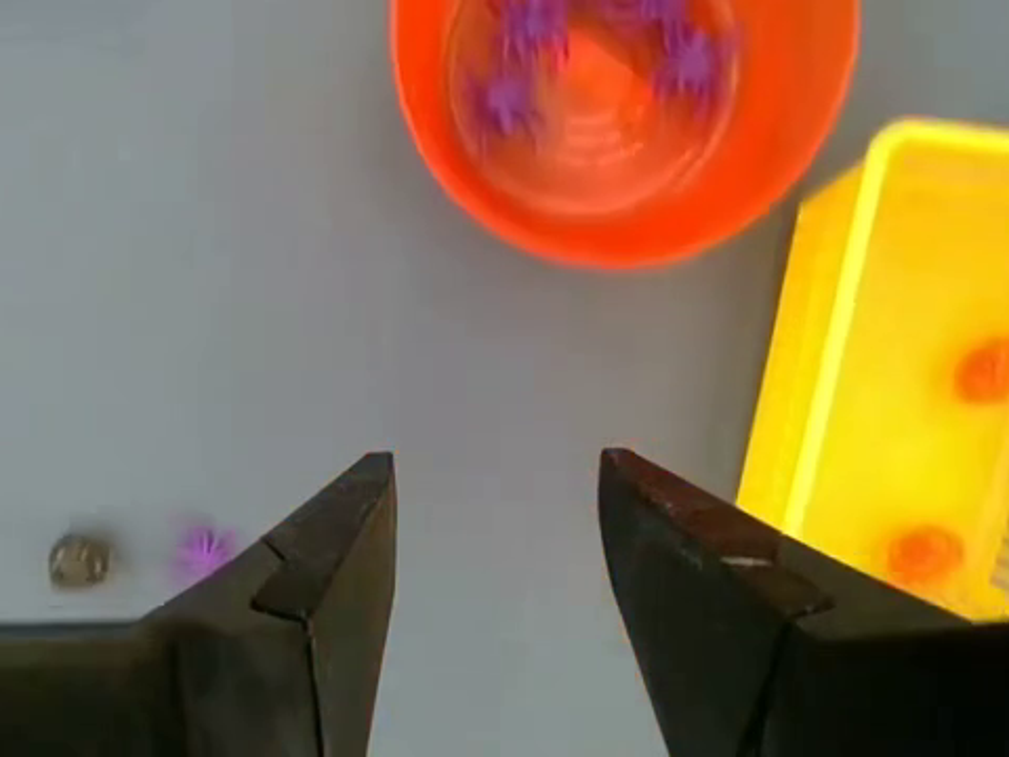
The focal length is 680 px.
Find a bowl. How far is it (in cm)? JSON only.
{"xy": [623, 106], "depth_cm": 21.4}
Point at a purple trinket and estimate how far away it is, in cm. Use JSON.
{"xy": [198, 551], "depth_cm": 24.5}
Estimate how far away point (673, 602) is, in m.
0.080
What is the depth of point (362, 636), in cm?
8.0
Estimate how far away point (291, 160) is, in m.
0.222
